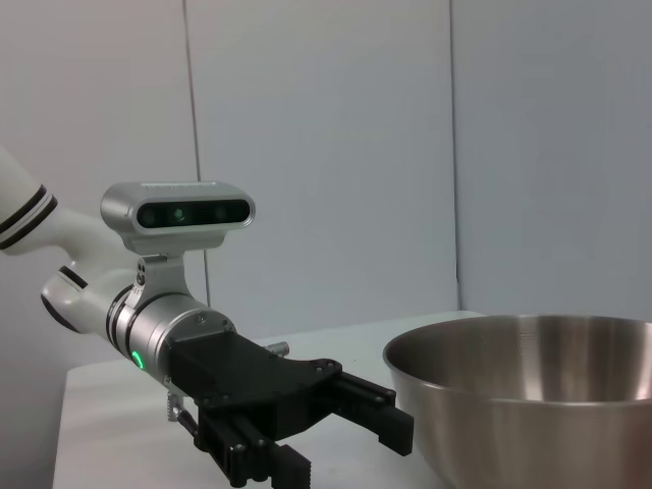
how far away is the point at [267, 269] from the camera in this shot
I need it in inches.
35.3
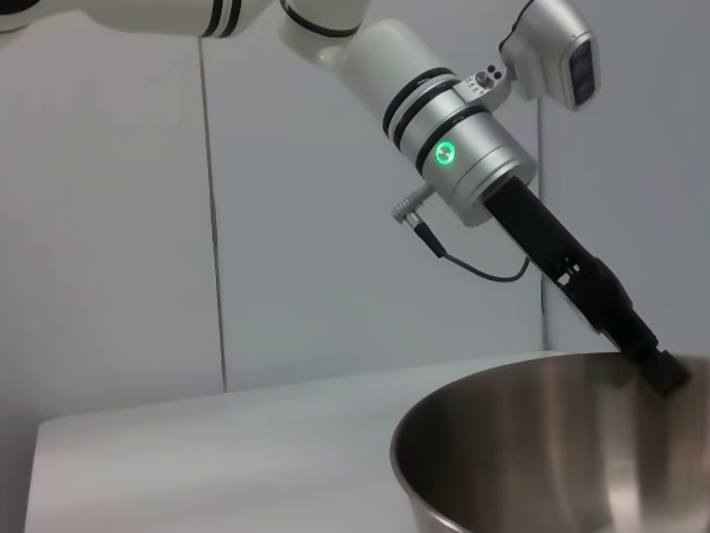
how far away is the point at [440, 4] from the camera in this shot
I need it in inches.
35.8
